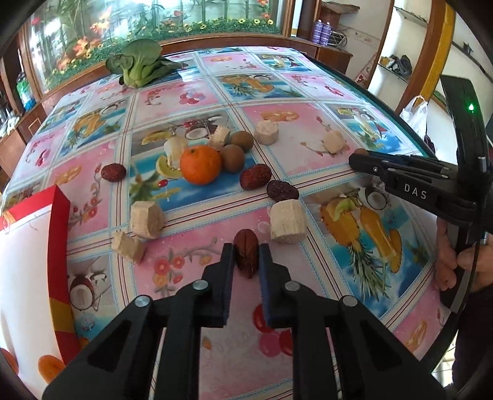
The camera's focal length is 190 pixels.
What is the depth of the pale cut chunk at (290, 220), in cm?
12.7
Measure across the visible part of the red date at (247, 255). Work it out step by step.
Physical size ≈ 3.3 cm
Opposite edges: (244, 229), (250, 278)
Size in the image = √((250 - 244)² + (278 - 229)²) = 49 px
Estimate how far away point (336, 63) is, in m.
1.082
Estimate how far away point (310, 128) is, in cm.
21.7
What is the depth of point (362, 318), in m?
0.051
